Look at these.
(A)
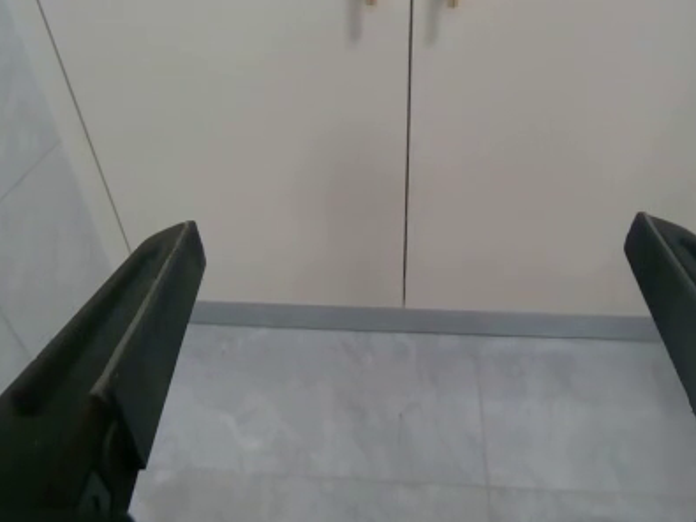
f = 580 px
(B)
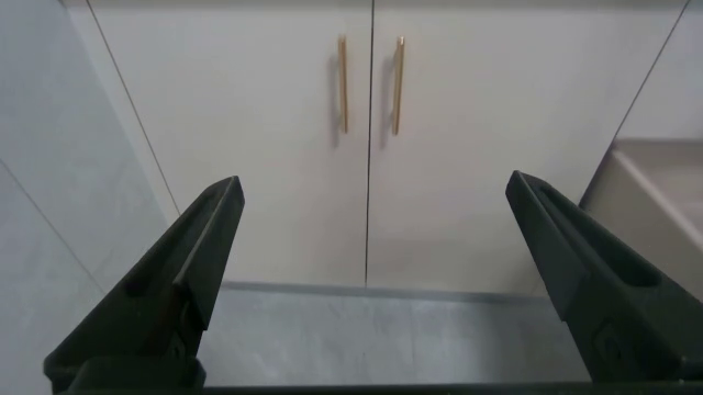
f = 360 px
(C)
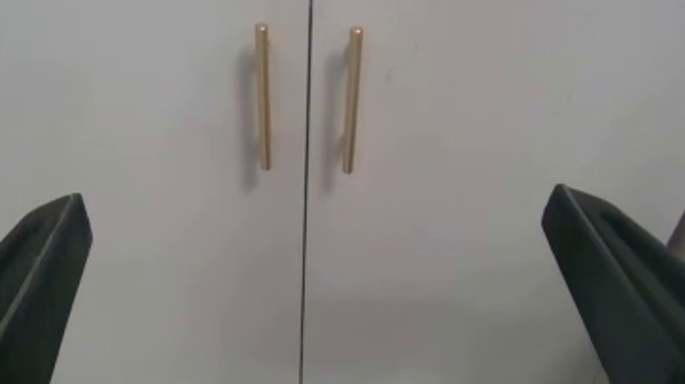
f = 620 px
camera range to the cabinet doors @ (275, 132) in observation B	62.6 centimeters
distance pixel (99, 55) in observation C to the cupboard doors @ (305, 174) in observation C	23.9 centimeters
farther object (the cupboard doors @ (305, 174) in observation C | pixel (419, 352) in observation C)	Pixel (419, 352) in observation C
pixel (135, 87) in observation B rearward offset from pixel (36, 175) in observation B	10.1 centimeters
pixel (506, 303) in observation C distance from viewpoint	79.4 centimeters
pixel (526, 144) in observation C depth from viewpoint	64.6 centimeters
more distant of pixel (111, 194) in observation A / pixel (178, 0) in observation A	Pixel (111, 194) in observation A
